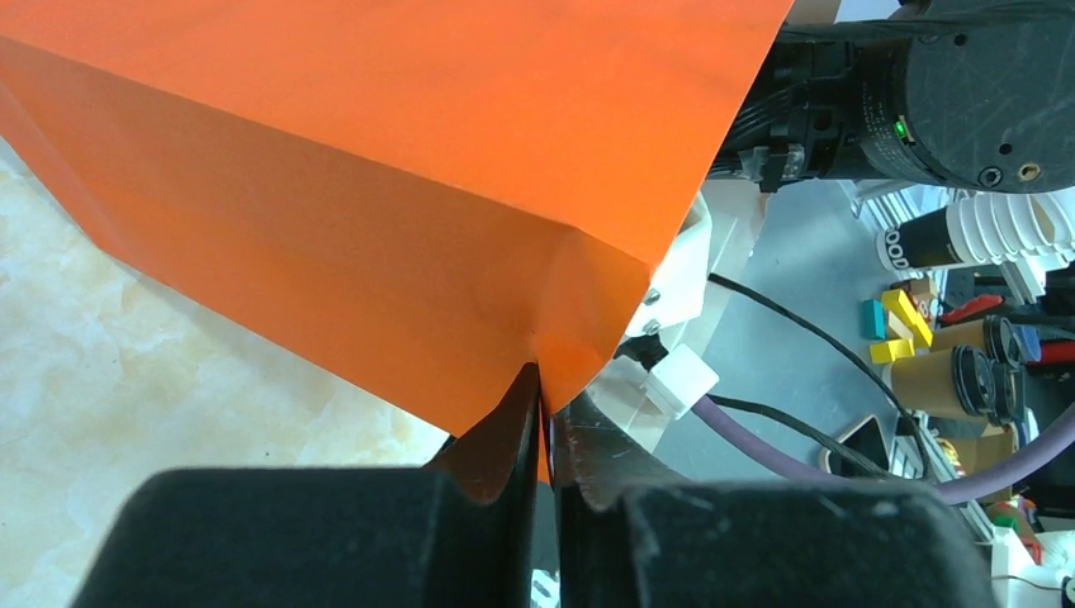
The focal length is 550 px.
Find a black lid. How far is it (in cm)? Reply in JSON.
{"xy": [972, 366], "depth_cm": 65.1}
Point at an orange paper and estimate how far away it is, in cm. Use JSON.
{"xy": [397, 174], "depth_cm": 10.6}
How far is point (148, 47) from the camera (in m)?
0.13
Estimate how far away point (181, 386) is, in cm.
26.8
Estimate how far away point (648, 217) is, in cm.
9.6
